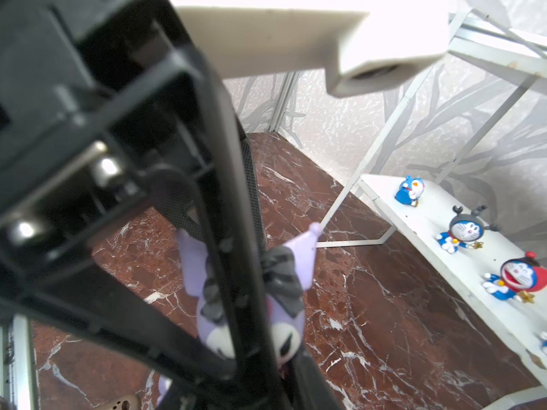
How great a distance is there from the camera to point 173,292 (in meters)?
0.30

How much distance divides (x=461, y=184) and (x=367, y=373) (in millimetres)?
463

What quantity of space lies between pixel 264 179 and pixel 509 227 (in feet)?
1.71

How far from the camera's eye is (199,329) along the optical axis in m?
0.07

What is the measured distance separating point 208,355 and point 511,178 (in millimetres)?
679

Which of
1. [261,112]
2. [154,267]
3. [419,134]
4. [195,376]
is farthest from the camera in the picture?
[261,112]

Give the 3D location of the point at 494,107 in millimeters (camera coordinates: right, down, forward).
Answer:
(436, -183, 523)

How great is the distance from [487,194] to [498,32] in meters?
0.37

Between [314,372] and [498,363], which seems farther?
[498,363]

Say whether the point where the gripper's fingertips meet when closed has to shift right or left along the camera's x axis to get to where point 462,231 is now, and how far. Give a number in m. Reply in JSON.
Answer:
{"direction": "right", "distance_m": 0.215}

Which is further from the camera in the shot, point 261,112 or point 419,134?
point 261,112

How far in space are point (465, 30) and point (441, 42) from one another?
27.8cm

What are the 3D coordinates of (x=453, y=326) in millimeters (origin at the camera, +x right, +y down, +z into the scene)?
(316, 204, 455)

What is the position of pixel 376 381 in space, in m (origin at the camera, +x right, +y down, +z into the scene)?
(0.134, 0.219, 0.324)

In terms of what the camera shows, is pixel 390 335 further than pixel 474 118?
No

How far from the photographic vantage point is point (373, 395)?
0.31 m

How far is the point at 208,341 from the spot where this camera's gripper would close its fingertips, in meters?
0.03

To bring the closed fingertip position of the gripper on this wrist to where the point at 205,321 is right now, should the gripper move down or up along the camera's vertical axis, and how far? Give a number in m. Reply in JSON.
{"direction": "up", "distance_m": 0.018}

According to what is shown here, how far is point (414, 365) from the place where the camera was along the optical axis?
365 mm

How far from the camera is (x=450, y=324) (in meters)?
0.46

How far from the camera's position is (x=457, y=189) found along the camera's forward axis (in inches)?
23.00

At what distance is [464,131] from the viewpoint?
1.836 feet

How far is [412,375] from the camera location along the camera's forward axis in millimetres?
352

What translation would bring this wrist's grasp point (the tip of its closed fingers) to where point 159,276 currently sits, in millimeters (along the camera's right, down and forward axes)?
(-148, 43, 213)

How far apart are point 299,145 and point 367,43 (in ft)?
2.61

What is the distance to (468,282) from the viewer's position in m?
0.26

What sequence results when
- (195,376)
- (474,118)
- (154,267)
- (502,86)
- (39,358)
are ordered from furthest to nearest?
(474,118), (502,86), (154,267), (39,358), (195,376)
